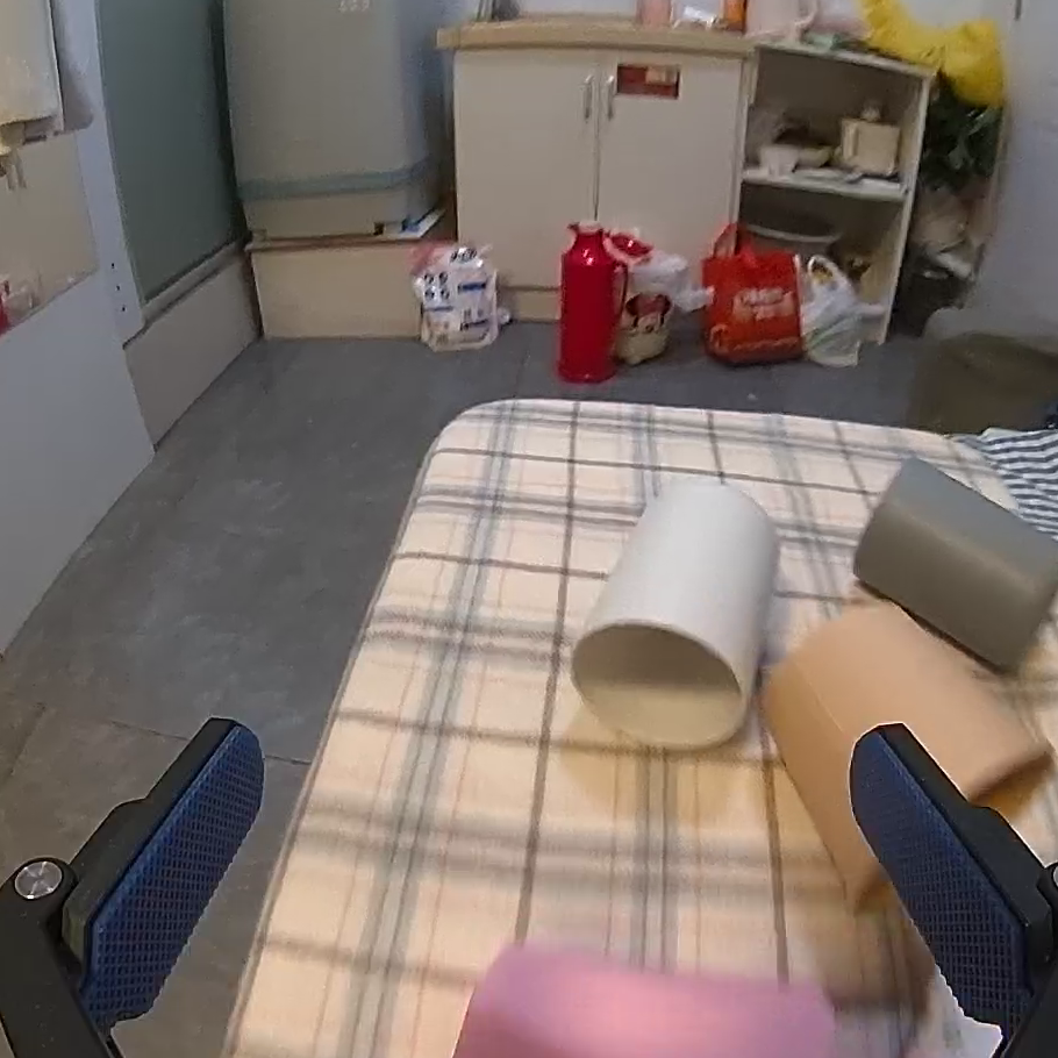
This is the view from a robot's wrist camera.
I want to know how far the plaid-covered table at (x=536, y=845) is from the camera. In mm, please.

247 mm

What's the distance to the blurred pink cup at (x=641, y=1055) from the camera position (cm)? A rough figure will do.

14 cm

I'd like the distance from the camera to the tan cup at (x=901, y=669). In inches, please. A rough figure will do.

9 in

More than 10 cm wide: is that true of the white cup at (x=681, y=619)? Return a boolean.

False

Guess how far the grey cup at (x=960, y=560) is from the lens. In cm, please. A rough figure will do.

30 cm

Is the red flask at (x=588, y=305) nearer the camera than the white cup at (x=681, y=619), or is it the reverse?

The white cup

